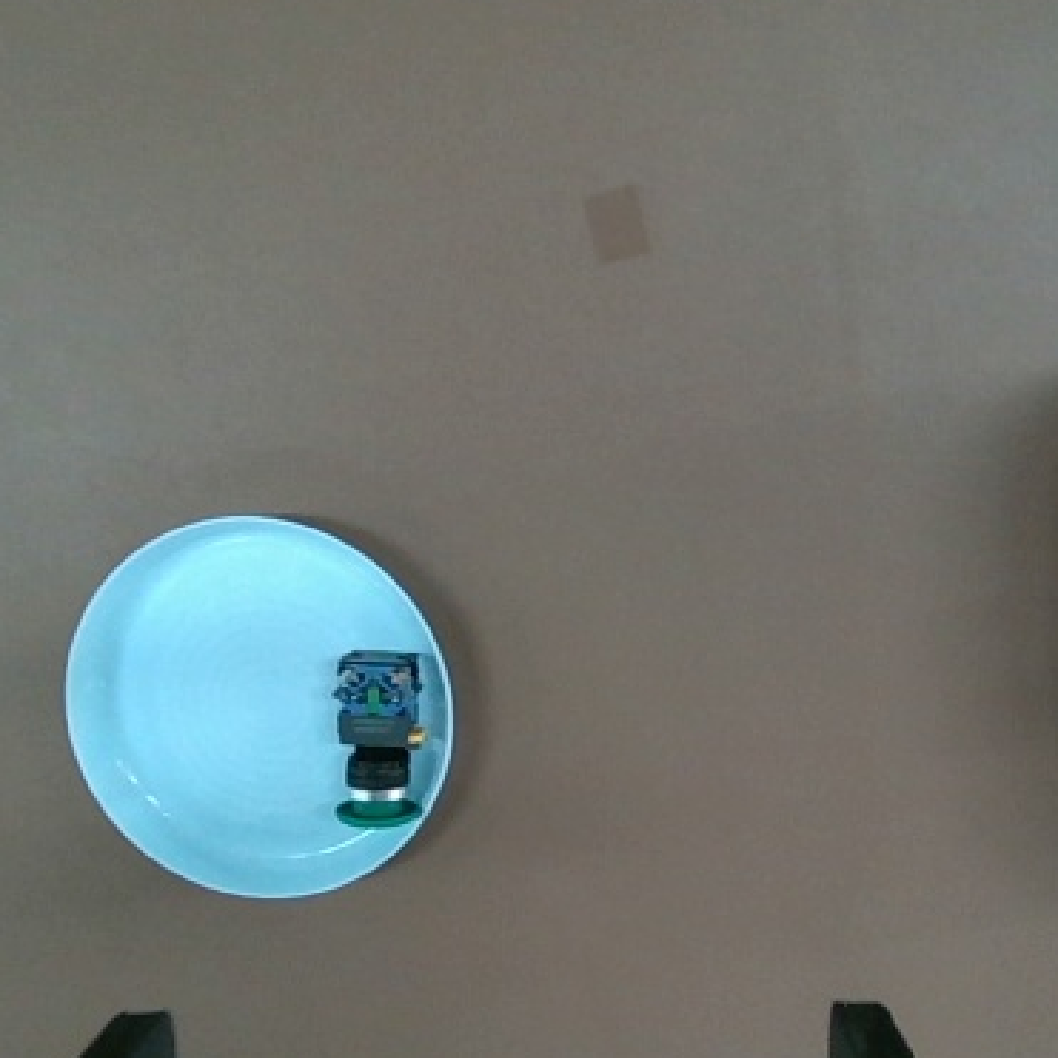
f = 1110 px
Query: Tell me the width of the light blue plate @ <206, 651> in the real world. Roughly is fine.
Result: 18 cm
